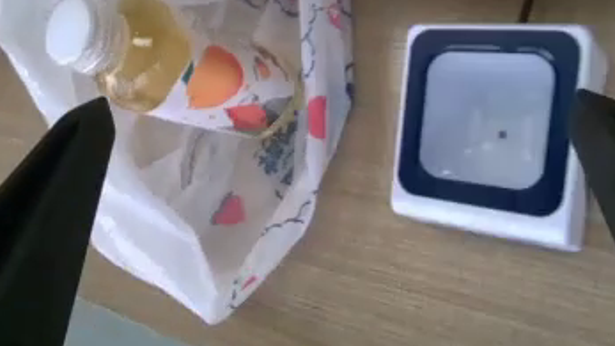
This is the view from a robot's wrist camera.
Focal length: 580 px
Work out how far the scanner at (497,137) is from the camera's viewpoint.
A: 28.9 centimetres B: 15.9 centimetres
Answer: A: 28.9 centimetres
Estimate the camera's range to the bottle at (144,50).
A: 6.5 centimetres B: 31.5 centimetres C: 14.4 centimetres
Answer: B: 31.5 centimetres
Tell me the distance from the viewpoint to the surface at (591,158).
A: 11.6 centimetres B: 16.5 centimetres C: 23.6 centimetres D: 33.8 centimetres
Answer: A: 11.6 centimetres
